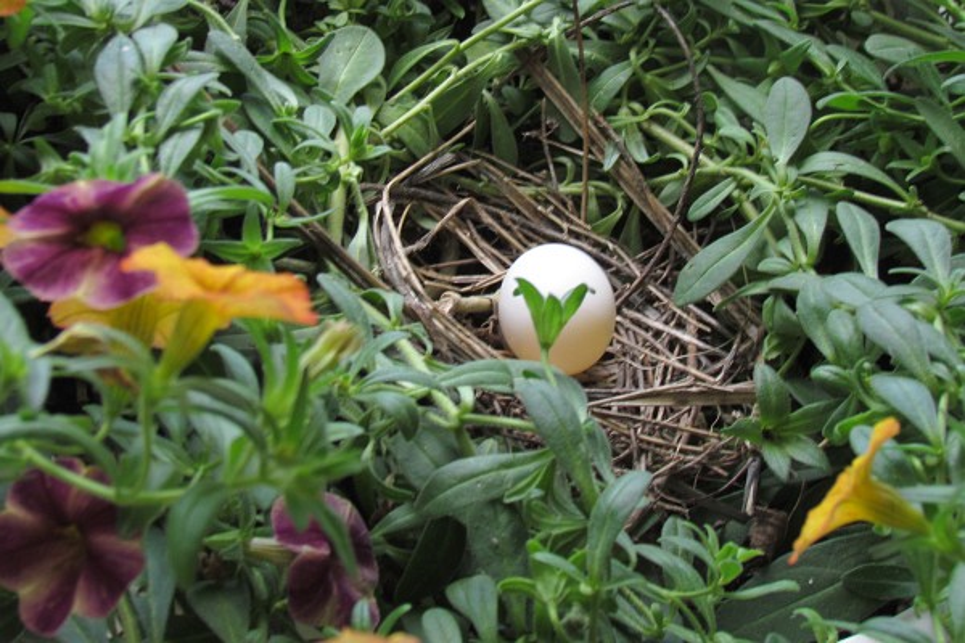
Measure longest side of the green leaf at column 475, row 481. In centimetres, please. roughly 2.6cm
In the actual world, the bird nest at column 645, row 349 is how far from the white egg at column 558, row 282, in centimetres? roughly 3.6cm
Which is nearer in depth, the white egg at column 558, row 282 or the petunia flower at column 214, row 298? the petunia flower
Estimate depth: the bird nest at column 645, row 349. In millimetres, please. roughly 438mm
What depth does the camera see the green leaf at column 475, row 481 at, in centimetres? roughly 33.4cm
